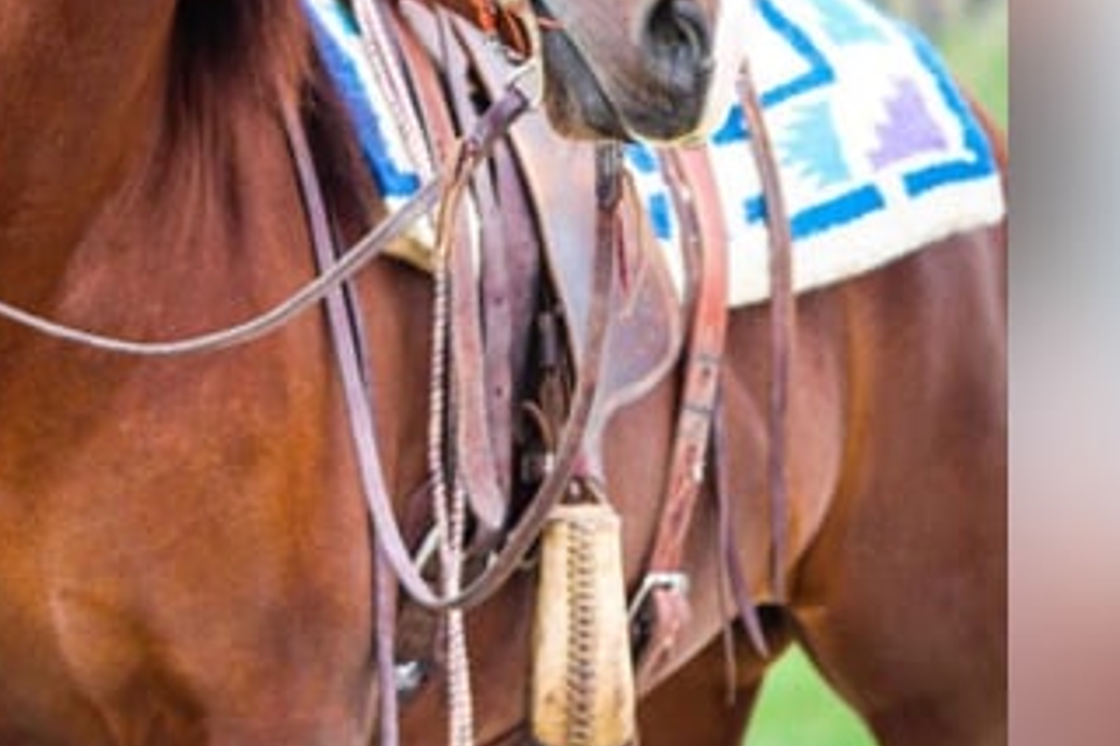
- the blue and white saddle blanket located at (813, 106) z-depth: 3.93 m
